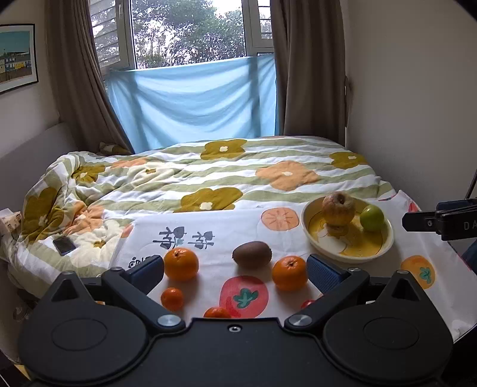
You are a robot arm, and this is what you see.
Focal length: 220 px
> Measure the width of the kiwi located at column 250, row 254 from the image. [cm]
4.7 cm
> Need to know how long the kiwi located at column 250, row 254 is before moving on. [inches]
2.6 in
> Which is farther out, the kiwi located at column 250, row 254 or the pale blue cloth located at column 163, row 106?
the pale blue cloth
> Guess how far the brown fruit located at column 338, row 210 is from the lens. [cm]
39.6 cm
